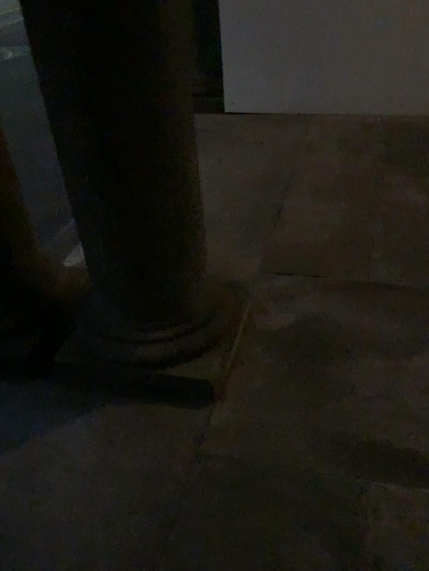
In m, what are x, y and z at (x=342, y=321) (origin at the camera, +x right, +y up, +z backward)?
(0.49, -0.14, -2.11)

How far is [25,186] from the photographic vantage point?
13.2ft

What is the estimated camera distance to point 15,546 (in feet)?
4.76

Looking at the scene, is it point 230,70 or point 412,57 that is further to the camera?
point 230,70

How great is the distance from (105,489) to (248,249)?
1.37 m

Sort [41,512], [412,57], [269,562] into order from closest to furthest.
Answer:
1. [269,562]
2. [41,512]
3. [412,57]

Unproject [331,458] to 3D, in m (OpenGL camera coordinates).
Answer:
(0.34, -0.51, -1.59)

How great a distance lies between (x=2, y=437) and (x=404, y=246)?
1853mm

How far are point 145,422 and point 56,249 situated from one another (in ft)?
3.66

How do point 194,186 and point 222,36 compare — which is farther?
point 222,36

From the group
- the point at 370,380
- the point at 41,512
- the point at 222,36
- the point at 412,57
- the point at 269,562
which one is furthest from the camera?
the point at 222,36

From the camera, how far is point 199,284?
186 cm

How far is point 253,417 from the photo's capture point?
1.75 m

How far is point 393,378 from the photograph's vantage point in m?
1.84

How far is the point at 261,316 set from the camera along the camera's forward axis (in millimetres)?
2173

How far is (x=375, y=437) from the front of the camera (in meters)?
1.64

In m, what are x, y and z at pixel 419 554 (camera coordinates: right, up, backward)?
(0.51, -0.66, -1.34)

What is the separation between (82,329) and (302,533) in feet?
3.35

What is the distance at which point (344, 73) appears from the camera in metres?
3.88

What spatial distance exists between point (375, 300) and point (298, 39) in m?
2.42

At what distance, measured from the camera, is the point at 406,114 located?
12.9ft

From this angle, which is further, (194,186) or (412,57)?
(412,57)

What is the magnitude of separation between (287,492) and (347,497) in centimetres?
16
